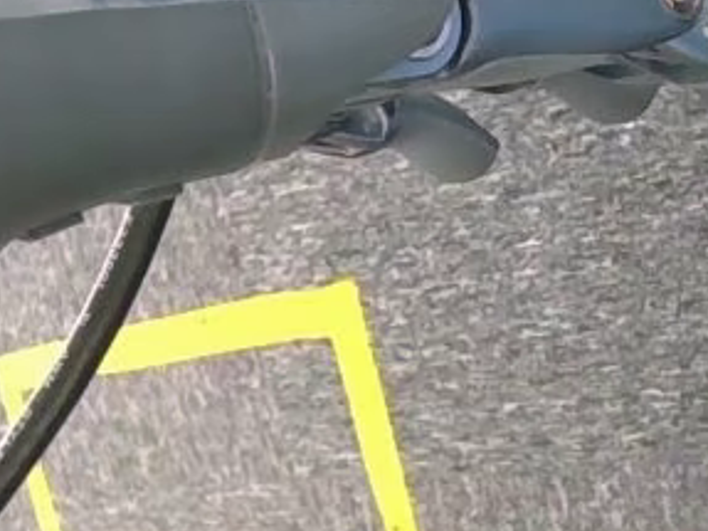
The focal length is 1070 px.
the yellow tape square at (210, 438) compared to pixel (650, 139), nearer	pixel (650, 139)
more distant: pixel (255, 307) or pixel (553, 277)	pixel (255, 307)
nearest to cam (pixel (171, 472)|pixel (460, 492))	pixel (460, 492)
